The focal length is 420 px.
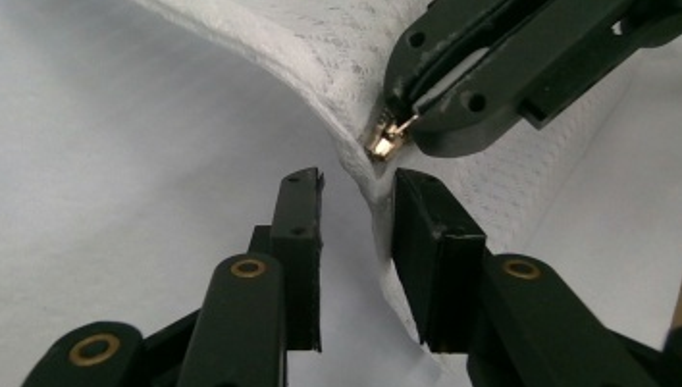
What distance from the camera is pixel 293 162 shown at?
13.3cm

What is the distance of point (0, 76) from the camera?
0.353ft

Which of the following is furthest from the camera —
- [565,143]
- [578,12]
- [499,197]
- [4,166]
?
[565,143]

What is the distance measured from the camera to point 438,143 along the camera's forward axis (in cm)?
7.8

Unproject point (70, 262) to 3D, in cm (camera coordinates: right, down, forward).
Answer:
(-6.9, 1.8, 10.1)

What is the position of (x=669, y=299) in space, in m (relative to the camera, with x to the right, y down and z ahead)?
(0.139, 0.045, 0.185)

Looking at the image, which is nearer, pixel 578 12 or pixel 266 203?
pixel 578 12

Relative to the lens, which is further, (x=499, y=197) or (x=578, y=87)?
(x=499, y=197)

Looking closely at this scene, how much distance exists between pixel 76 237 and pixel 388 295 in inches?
3.50

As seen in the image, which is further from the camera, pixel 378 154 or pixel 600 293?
pixel 600 293

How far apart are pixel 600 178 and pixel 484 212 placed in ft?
0.235

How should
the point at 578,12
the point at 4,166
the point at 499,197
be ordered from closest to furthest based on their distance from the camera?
the point at 578,12 → the point at 4,166 → the point at 499,197

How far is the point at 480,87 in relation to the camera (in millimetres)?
76

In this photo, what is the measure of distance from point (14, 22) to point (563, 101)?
141mm

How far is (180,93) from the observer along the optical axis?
125 mm

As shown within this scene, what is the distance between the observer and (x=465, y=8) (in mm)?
81

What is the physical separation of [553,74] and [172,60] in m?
0.105

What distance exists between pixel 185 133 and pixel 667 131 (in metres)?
0.233

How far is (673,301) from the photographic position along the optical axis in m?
0.185

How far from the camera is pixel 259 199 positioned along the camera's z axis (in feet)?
0.412

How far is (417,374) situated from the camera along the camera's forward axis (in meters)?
0.129

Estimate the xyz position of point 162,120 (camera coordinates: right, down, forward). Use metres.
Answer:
(-0.053, -0.022, 0.121)

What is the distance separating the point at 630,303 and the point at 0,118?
22.8 cm
